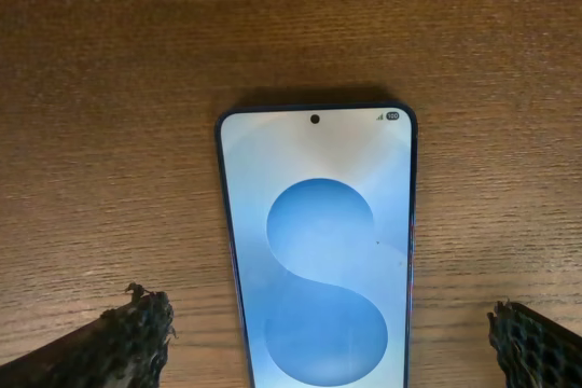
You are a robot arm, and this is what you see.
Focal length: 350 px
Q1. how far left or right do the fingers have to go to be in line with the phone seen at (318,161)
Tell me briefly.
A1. It comes to 0.3 inches to the left.

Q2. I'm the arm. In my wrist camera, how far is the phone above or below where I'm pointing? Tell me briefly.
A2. Shift 1.0 inches up to line up.

